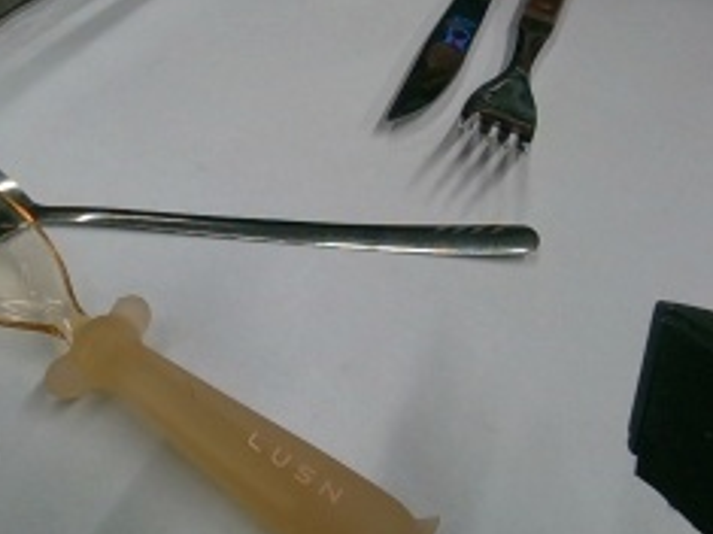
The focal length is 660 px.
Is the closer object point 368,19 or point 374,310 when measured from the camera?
point 374,310

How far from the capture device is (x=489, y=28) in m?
0.27

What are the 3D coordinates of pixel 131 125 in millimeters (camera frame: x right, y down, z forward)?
(-67, -42, 190)

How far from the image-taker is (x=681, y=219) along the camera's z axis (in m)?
0.22

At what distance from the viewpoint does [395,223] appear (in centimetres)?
19.0

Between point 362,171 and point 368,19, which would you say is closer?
point 362,171

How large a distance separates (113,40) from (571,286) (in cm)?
16.4

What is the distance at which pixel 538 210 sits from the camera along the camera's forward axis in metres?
0.21

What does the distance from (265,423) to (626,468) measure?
84 mm

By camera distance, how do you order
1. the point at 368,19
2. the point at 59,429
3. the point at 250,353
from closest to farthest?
1. the point at 59,429
2. the point at 250,353
3. the point at 368,19

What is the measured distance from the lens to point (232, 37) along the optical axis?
0.23 metres

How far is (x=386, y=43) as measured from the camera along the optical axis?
0.820 feet

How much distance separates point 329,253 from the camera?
176mm

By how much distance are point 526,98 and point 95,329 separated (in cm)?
16.8

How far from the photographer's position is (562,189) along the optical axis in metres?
0.22

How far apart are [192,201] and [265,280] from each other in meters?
0.03

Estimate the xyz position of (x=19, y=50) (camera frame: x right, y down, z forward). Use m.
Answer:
(-0.109, -0.071, 0.200)
